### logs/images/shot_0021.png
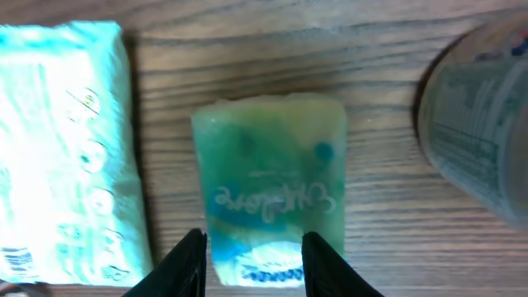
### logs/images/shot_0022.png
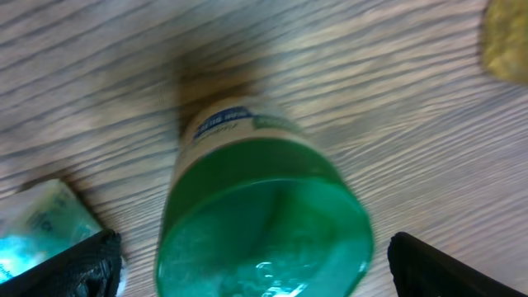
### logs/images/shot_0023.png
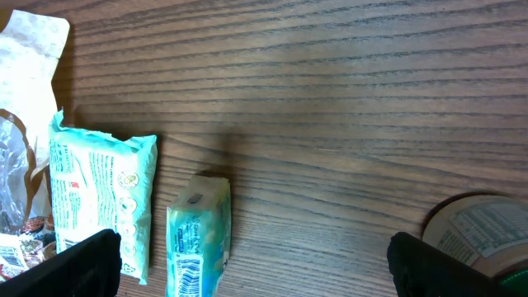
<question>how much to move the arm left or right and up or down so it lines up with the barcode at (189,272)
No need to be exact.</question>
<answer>Move 4 cm to the left and 5 cm down to align with the barcode at (189,272).</answer>
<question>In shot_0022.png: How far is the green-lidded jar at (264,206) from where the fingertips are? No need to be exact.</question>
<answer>Close to 3 cm.</answer>
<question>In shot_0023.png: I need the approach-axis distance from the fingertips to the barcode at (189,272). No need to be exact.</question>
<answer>3 cm forward.</answer>
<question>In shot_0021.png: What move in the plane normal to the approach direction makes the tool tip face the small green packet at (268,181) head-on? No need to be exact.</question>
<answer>Move 0 cm to the right and 2 cm up.</answer>
